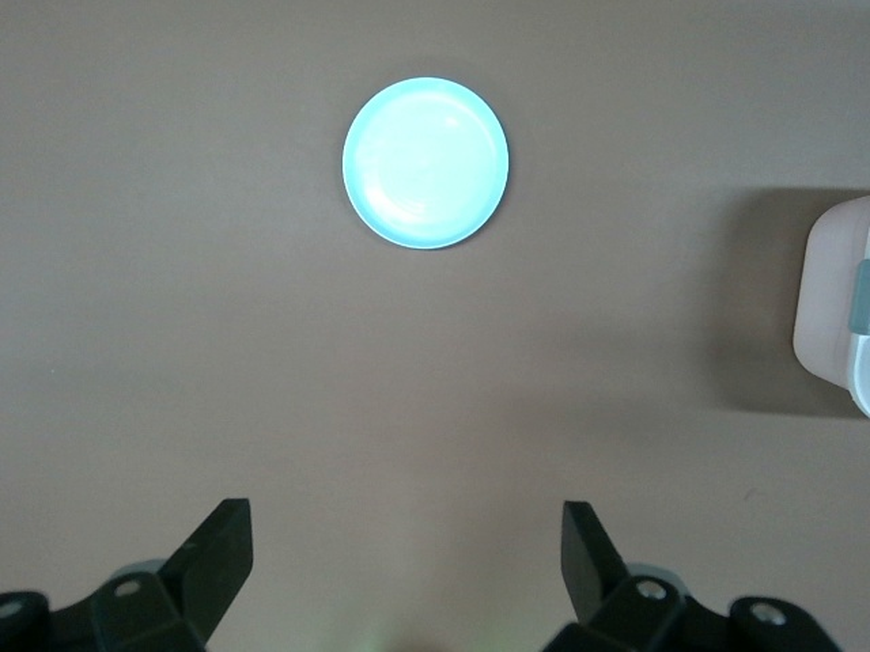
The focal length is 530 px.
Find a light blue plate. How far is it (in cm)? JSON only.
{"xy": [424, 163], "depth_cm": 59.3}
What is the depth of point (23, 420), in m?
0.677
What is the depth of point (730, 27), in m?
0.561
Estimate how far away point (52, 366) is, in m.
0.664
